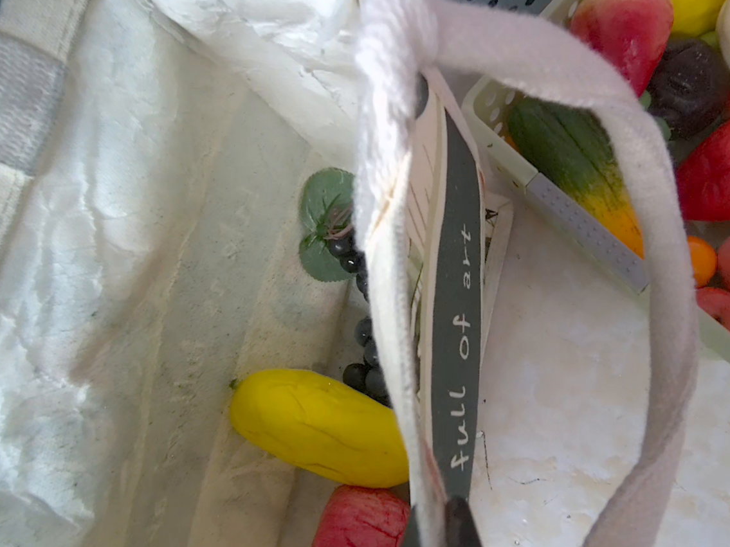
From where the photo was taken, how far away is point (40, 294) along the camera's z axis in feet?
0.57

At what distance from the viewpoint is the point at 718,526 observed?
0.724 ft

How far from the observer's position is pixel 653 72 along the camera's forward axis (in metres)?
0.24

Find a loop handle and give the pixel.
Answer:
[662,311]

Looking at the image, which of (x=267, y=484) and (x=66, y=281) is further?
(x=267, y=484)

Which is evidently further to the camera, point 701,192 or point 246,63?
point 701,192

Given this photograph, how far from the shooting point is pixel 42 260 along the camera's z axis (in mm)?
174

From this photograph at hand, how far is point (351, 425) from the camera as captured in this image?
25.0cm

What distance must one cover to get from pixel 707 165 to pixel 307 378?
0.27m

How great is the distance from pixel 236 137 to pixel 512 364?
21.3cm

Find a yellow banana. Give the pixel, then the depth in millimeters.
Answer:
(318, 429), 249 millimeters

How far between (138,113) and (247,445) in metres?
0.18

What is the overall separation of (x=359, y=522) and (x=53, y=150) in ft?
0.71

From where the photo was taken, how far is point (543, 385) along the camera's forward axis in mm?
277

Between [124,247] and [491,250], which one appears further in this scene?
[491,250]

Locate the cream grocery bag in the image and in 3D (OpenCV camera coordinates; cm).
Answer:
[40, 311], at (-11.2, 1.3, 17.6)

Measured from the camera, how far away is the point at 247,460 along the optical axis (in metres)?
0.28

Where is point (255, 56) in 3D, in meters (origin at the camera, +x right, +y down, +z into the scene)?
(-0.042, -0.081, 0.184)

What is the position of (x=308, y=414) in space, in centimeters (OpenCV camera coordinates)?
(-2.9, 7.3, 24.9)

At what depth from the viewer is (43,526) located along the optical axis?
7.16 inches
